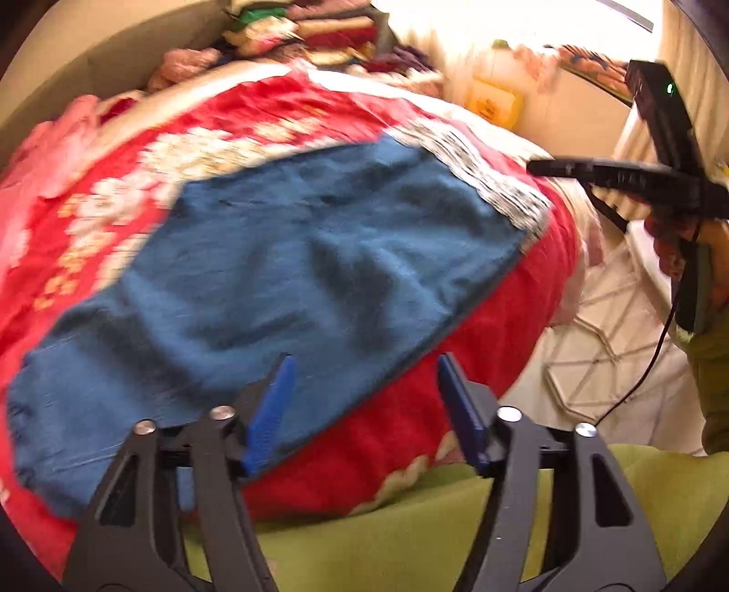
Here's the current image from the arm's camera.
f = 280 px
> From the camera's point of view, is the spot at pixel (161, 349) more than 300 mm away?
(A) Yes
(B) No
(B) No
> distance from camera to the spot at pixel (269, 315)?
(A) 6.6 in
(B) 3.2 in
(A) 6.6 in
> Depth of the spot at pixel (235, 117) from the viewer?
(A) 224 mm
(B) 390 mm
(B) 390 mm
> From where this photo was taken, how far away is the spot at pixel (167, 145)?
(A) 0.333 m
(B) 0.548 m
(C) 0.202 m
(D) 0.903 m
(A) 0.333 m
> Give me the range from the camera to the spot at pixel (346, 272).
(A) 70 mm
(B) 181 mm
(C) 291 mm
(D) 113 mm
(B) 181 mm
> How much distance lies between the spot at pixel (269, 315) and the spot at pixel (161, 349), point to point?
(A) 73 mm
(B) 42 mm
(A) 73 mm
